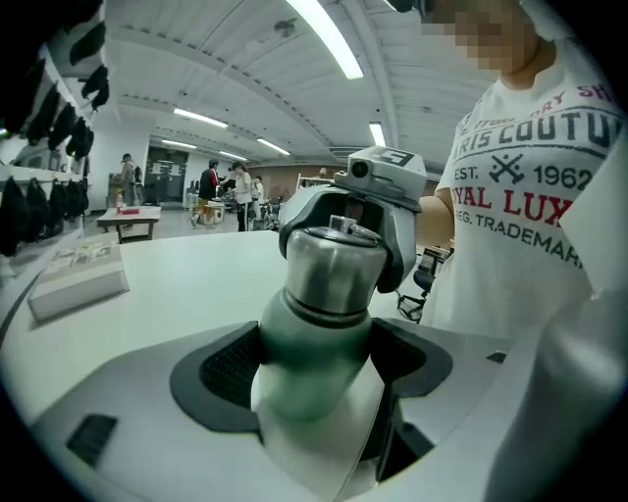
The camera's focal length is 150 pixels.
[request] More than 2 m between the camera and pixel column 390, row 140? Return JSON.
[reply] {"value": true}
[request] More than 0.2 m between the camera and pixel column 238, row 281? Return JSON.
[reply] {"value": true}
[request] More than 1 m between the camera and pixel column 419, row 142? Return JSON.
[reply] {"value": true}
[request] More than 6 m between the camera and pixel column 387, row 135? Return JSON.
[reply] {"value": false}
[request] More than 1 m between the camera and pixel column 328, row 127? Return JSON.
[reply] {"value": true}
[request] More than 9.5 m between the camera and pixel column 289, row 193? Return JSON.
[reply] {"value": false}
